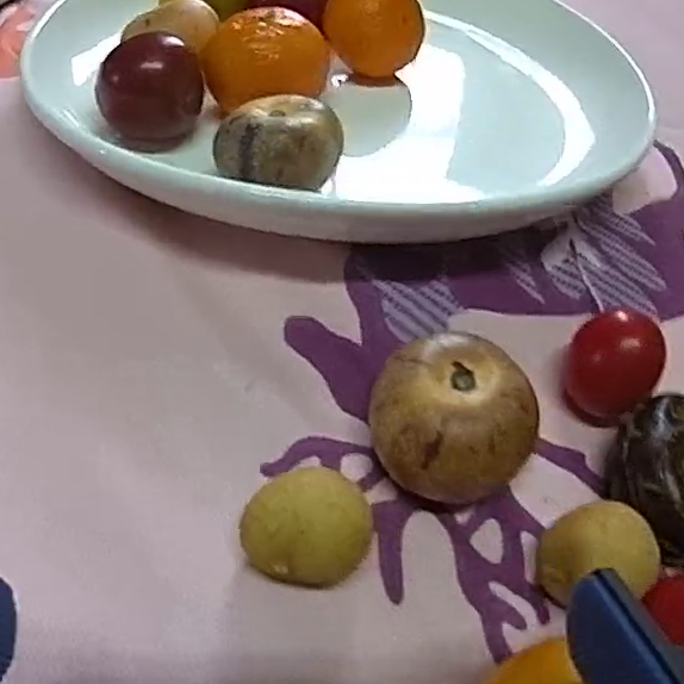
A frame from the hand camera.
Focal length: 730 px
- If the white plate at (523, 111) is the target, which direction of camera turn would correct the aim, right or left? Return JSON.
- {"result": "right"}
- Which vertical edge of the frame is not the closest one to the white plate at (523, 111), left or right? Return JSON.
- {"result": "left"}
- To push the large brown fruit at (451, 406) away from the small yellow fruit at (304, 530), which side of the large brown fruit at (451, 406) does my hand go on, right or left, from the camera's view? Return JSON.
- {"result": "left"}
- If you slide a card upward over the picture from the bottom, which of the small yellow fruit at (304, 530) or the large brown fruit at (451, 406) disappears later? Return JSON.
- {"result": "the large brown fruit"}
